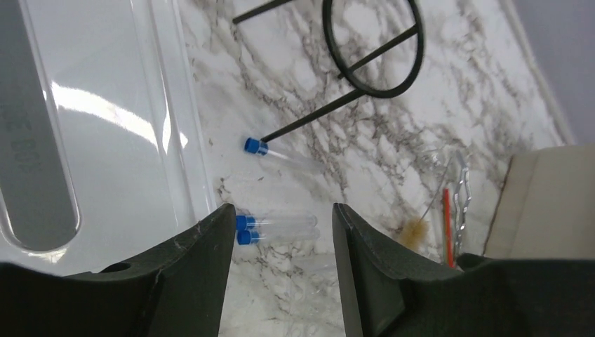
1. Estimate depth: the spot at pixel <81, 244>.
It's roughly 19.9 cm from the lens.
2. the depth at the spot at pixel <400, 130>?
Estimated at 37.0 cm.
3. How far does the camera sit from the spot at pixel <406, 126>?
It's 37.6 cm away.
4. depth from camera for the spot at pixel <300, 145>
30.0 cm from the camera.
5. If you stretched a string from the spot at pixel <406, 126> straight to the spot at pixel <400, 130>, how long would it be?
roughly 1.3 cm
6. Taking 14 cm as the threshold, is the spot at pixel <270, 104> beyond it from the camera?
yep
